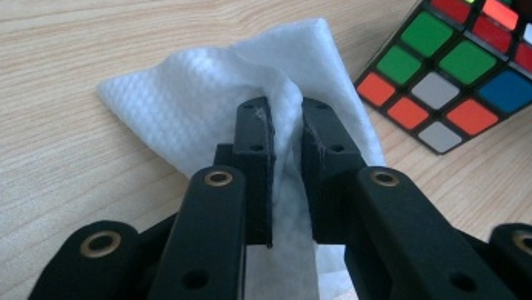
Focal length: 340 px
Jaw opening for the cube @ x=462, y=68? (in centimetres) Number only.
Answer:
5.5
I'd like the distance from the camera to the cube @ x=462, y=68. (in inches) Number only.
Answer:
5.1
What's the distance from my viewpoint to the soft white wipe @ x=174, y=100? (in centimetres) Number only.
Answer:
10.4
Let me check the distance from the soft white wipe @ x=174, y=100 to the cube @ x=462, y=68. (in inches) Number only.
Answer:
4.3
